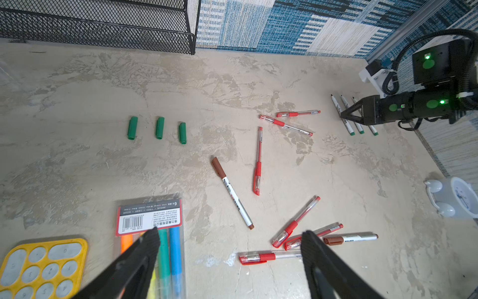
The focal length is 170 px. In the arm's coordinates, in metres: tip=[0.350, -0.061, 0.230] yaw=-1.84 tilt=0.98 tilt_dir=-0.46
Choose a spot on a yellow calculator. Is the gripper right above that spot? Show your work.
Yellow calculator: pixel (42, 268)
Spot straight below the gripper: (197, 239)
Error right in the image ≈ -0.190 m
Error up in the image ≈ -0.030 m
Image right, in the arm's axes = (cos(yaw), sin(yaw)) = (cos(-1.84), sin(-1.84)) = (-0.266, -0.964)
Image up, in the arm's axes = (-sin(yaw), cos(yaw)) = (0.964, -0.266)
Move = error right × image right + error up × image up = -0.190 × (-0.266, -0.964) + (-0.030) × (0.964, -0.266) = (0.022, 0.191) m
Goal = tip + move = (0.350, -0.061) + (0.022, 0.191) = (0.372, 0.130) m
Distance to move = √(0.022² + 0.191²) = 0.192 m
Lined up (within 0.02 m)? 0.192 ≥ 0.02, so no
